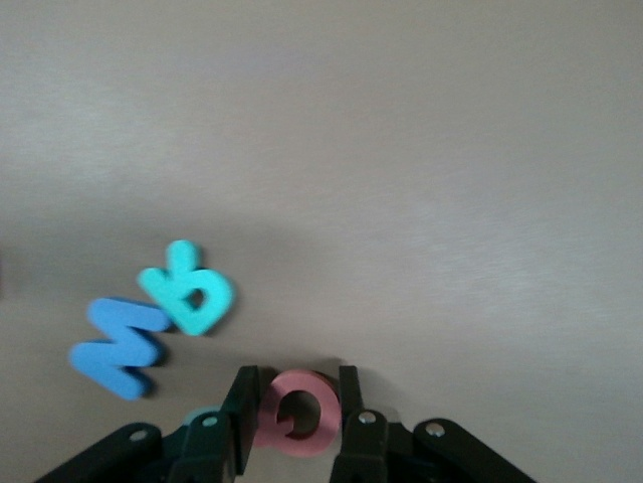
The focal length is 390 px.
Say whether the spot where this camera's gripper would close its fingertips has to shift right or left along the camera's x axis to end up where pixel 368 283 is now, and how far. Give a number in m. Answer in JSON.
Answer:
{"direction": "right", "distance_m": 0.030}

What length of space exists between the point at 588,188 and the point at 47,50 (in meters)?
0.242

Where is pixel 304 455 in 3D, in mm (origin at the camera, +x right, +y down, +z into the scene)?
(-7, 82, 149)

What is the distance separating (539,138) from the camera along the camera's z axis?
0.169 m

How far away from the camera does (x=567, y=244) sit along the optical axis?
167 mm

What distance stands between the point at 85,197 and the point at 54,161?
2.1 cm

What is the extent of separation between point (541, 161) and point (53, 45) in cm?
21.7

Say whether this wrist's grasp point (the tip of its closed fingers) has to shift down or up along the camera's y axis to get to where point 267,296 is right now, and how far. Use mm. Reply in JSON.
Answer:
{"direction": "up", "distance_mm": 37}

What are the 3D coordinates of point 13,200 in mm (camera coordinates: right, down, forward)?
(-132, -18, 164)

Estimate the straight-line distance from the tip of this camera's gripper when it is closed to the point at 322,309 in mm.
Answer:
33

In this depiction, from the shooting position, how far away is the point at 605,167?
16.9cm

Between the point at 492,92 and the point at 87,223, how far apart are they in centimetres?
18.4

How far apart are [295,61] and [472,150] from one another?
0.086 m

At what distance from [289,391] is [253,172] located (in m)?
0.091

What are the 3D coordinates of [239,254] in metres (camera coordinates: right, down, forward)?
(-0.036, 0.005, 0.165)

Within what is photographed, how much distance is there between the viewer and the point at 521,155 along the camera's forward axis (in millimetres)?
168

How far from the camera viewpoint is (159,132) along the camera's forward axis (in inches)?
6.54

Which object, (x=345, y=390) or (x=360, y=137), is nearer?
(x=345, y=390)

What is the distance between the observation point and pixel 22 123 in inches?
6.51

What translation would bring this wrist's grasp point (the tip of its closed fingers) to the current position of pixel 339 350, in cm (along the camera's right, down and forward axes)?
(1.7, -1.4, 0.1)

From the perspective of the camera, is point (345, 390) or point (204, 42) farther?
point (204, 42)

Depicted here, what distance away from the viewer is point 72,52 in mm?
166

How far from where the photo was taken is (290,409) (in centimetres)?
16.1

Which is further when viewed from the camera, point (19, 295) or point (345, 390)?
point (19, 295)

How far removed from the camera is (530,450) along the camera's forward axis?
16.4 cm
